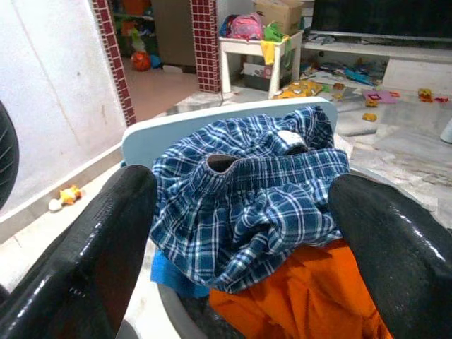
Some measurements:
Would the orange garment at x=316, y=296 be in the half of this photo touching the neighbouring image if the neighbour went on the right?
Yes
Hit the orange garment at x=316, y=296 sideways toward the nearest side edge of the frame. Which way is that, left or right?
Right
